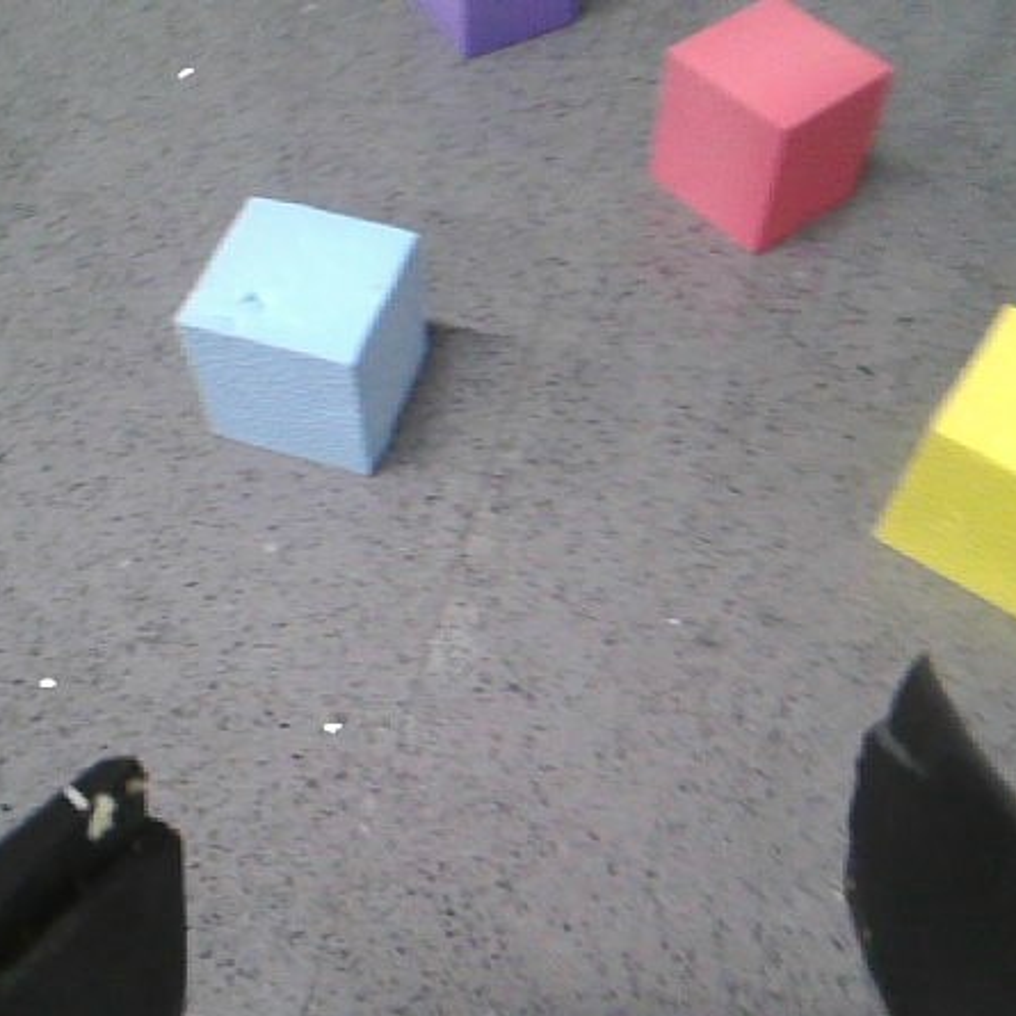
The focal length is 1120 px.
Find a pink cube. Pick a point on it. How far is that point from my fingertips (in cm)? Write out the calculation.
Where the fingertips would meet: pixel (512, 829), depth ≈ 11.7 cm
Pink cube: pixel (772, 97), depth ≈ 41.3 cm
Forward = object depth − fingertip depth = 41.3 − 11.7 = 29.6 cm
Right of the fingertips ≈ 10.2 cm
Down from the fingertips ≈ -18.7 cm
Straight-line distance = √(forward² + right² + down²) = √(29.6² + 10.2² + (-18.7)²) = 36.5 cm
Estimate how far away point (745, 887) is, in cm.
31.6
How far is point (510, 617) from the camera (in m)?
0.362
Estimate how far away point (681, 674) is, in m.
0.351
